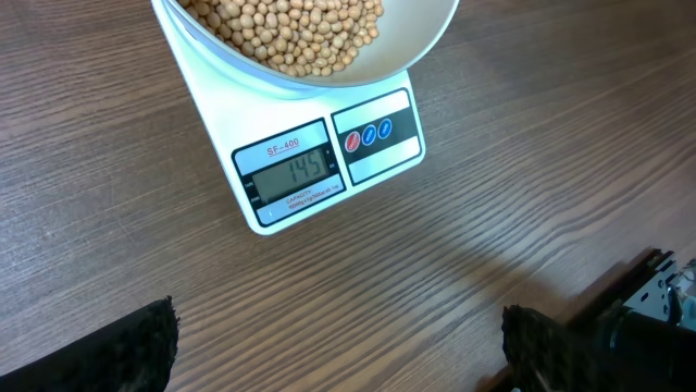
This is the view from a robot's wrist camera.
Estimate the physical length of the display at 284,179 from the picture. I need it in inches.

2.0

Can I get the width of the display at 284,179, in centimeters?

2.1

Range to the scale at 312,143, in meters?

0.243

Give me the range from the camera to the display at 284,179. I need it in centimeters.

23.9

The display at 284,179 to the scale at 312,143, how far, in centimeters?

3.1

